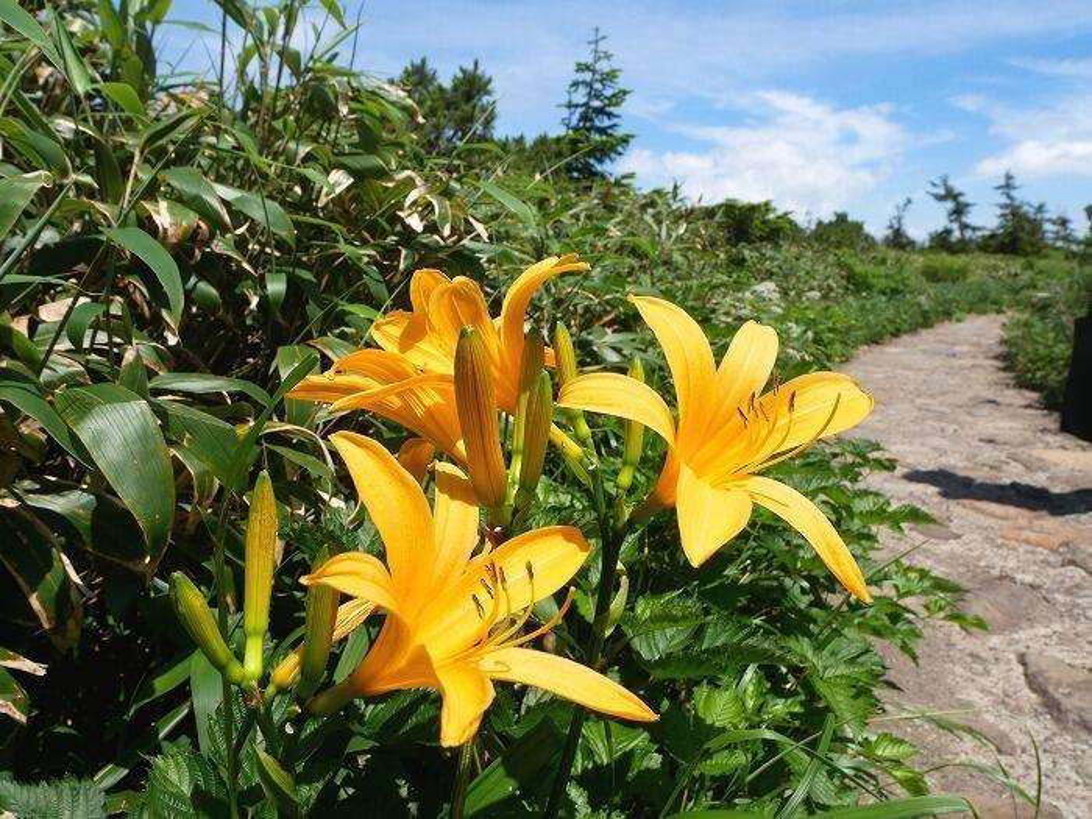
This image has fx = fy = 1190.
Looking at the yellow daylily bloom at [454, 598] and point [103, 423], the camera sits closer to the yellow daylily bloom at [454, 598].
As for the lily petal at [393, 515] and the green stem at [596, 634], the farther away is the green stem.
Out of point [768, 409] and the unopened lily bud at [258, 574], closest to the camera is the unopened lily bud at [258, 574].
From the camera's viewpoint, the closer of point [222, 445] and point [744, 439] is point [744, 439].
